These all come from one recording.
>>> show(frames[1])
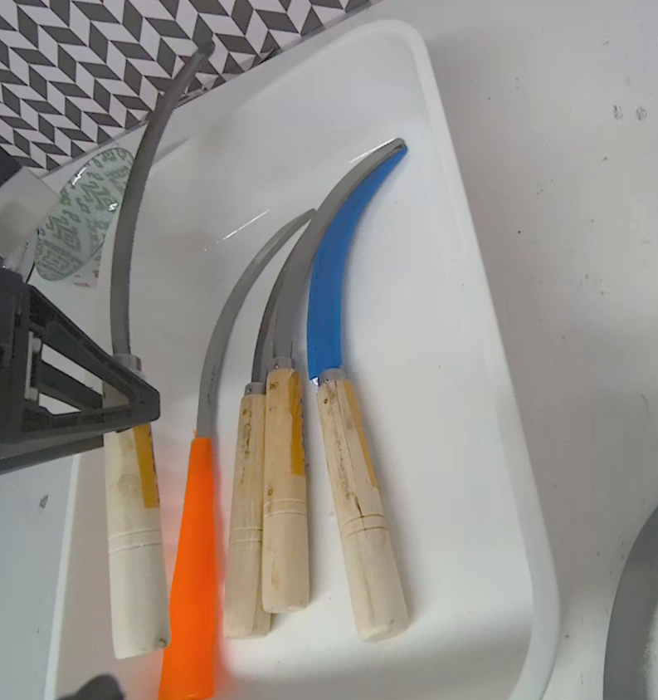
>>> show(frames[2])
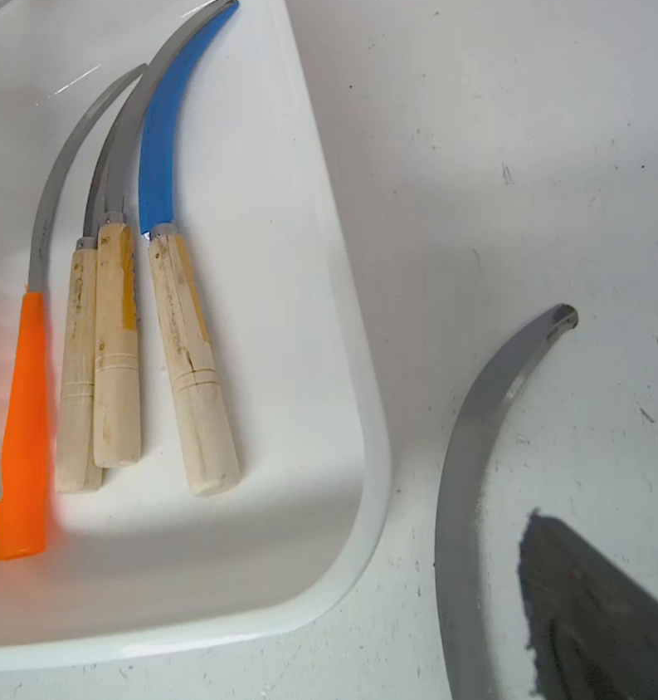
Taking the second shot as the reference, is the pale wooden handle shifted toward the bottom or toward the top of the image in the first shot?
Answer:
toward the bottom
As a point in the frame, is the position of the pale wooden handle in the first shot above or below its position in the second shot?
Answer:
below
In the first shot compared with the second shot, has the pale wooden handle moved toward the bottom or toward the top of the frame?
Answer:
toward the bottom
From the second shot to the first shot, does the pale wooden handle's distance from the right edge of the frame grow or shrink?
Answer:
shrink
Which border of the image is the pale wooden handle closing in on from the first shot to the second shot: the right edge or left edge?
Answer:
left edge
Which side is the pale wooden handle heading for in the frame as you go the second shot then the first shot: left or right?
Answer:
right
